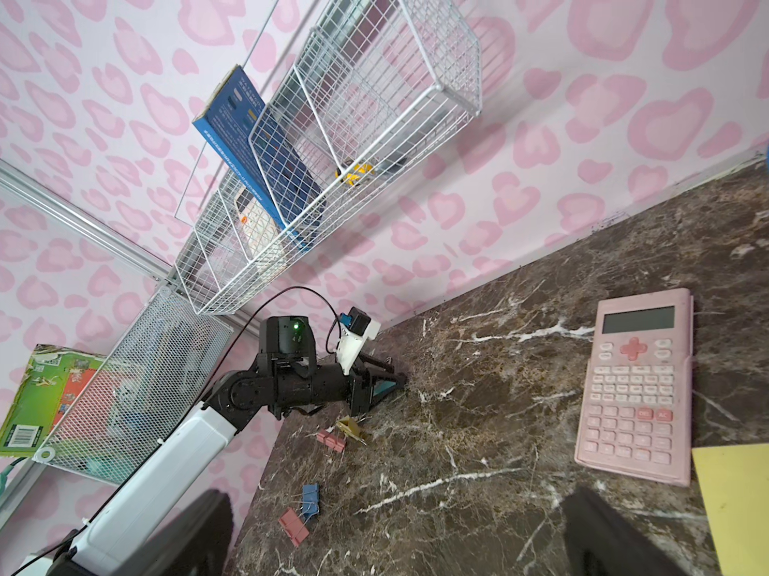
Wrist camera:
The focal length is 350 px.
### Relative to my gripper, is the pink calculator at (636, 387) on the left or the right?
Right

### Checking: how far is the pink calculator at (636, 387) from my camera right now?
Around 30.3 centimeters

